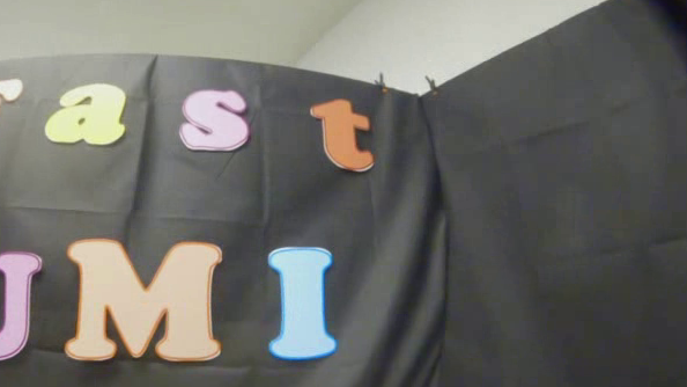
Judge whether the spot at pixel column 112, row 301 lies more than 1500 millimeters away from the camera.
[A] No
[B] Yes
[A] No

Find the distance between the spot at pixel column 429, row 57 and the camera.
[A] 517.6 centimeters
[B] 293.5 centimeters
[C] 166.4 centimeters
[C] 166.4 centimeters

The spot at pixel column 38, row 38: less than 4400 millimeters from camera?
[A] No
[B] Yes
[B] Yes

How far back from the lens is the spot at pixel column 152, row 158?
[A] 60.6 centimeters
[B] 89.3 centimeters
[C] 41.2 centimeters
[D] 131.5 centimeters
[B] 89.3 centimeters

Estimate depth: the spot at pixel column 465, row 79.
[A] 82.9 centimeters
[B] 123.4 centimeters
[B] 123.4 centimeters

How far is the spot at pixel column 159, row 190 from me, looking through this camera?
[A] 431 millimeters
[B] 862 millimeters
[B] 862 millimeters

